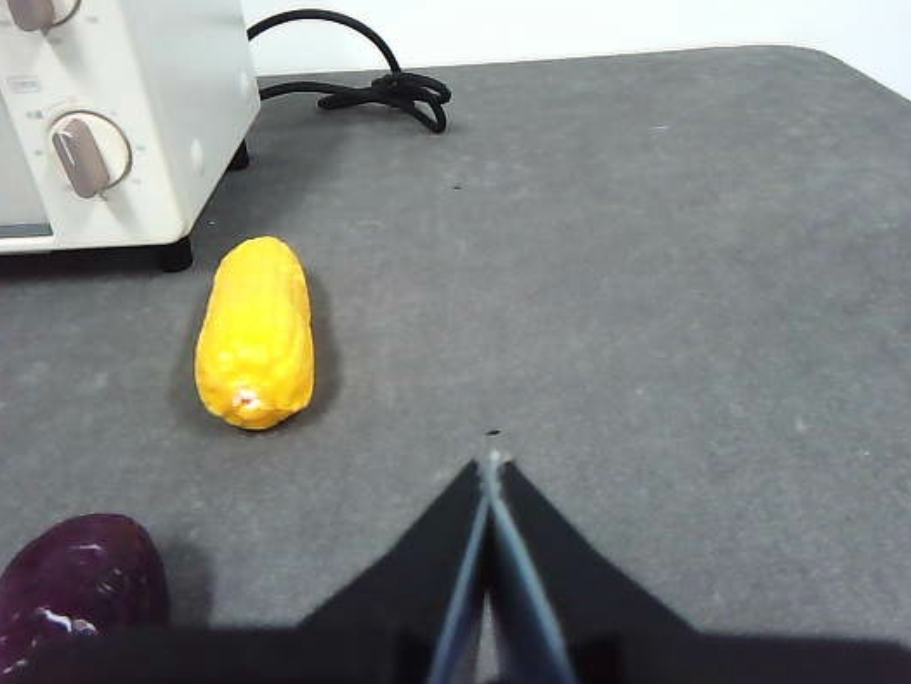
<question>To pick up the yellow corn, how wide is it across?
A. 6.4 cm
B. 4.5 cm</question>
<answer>B.</answer>
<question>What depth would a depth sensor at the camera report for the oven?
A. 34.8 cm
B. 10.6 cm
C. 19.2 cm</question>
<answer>A.</answer>
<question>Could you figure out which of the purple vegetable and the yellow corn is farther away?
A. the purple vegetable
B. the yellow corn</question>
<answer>B.</answer>
